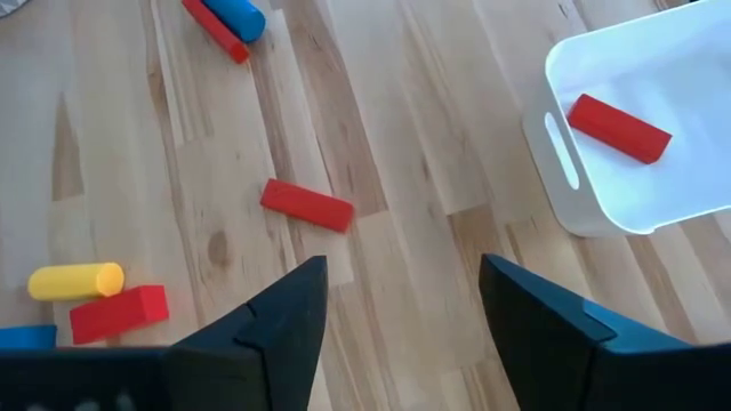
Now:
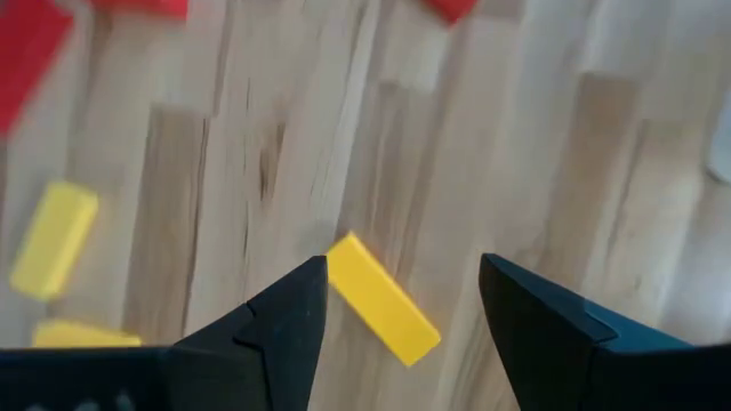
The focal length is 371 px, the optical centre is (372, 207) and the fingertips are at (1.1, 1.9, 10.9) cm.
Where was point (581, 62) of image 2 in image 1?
[442, 210]
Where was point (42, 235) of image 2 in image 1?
out of view
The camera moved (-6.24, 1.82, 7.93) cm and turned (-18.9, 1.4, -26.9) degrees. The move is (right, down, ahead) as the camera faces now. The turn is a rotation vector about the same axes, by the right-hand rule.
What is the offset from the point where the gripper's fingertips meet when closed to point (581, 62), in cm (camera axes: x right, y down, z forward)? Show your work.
Match in image 1: (442, 210)
Lens distortion: small
With the camera's turn undone = (442, 210) rotated by (18.9, -1.4, 26.9) degrees = (455, 120)
Parallax in x = 455 − 581 = -126 px
Pixels from centre = 455 − 372 = 83 px
Depth = (focal length × move right − pixels from centre × move ahead) / parallax = (371 × (-6.24) − 83 × 7.93) / (-126) = (-2315.04 − 658.19) / (-126) = -2973.23 / (-126) = 23.6 cm
Right of the camera ≈ 13.5 cm
Down from the camera ≈ -9.4 cm
Offset = (right, down, depth) − fingertips = (13.5, -9.4, 23.6) − (1.1, 1.9, 10.9) = (12.4, -11.3, 12.7) cm
Would the fingertips close on that exact spot? no
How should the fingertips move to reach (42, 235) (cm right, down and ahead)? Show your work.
Match in image 1: out of view, so can't triangulate
Depth by eye ≈ 23.4 cm
Right of the camera ≈ -21.1 cm
Down from the camera ≈ 1.8 cm
Offset = (right, down, depth) − fingertips = (-21.1, 1.8, 23.4) − (1.1, 1.9, 10.9) = (-22.2, -0.1, 12.5) cm
Would the fingertips close on that exact spot? no
